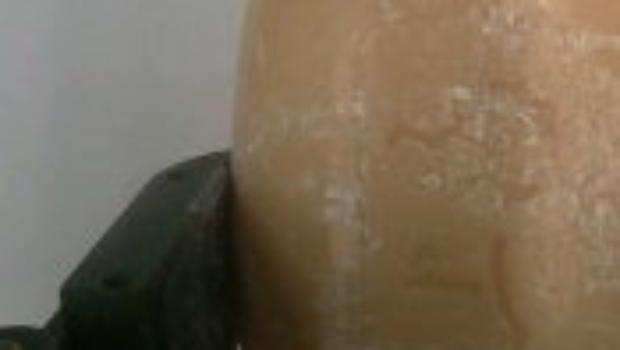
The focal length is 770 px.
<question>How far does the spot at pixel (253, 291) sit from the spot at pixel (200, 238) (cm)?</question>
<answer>Around 0.8 cm</answer>
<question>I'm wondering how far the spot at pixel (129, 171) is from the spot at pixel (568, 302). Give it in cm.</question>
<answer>Around 12.2 cm</answer>
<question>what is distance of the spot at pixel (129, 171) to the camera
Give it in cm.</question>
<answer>Around 17.3 cm</answer>
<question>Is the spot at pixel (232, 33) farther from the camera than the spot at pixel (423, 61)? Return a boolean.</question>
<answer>True</answer>
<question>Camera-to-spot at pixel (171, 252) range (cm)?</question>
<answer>Around 7.4 cm</answer>
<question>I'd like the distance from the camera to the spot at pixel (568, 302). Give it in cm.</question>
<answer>Around 7.0 cm</answer>
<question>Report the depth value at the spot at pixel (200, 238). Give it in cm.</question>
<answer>Around 8.1 cm</answer>
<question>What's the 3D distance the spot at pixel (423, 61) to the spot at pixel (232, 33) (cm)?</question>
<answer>Around 10.4 cm</answer>
